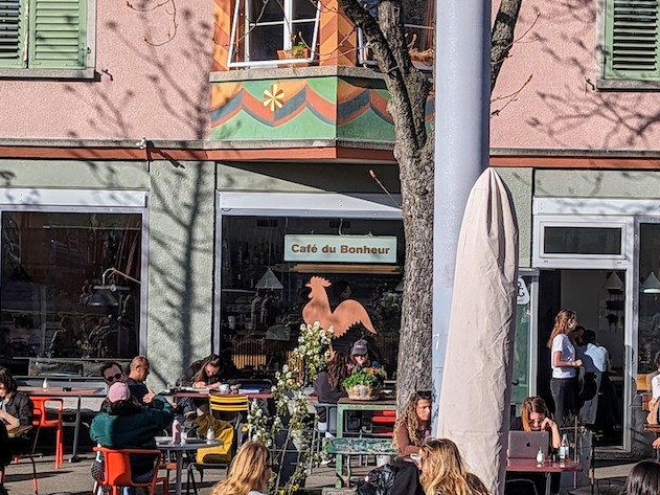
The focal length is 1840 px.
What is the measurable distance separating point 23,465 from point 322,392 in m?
3.56

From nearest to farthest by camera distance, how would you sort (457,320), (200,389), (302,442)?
(457,320)
(302,442)
(200,389)

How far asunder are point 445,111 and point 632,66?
10968 millimetres

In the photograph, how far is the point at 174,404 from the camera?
19.1 m

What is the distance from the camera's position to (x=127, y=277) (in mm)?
21567

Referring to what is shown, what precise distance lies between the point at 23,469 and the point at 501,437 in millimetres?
10160

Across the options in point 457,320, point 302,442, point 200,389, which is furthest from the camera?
point 200,389

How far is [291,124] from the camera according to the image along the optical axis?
20.6 m

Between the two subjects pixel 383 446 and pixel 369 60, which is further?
pixel 369 60

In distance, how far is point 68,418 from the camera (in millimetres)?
20925

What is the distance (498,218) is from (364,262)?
11218 mm

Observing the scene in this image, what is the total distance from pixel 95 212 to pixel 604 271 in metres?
5.93

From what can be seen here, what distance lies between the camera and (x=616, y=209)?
21152mm

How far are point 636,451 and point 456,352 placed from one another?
11.4 m

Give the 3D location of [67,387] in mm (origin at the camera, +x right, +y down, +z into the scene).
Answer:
(-3005, 1610, 21388)

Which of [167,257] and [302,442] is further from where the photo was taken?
[167,257]

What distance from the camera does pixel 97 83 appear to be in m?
21.5

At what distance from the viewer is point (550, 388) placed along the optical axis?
20.6 meters

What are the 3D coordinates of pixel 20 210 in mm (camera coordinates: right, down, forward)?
(-3558, -420, 21546)

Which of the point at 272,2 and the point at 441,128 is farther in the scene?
the point at 272,2

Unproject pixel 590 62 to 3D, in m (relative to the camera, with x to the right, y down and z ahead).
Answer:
(3.02, -2.15, 21.27)

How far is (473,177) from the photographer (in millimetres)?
10647

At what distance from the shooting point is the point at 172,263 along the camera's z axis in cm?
2146
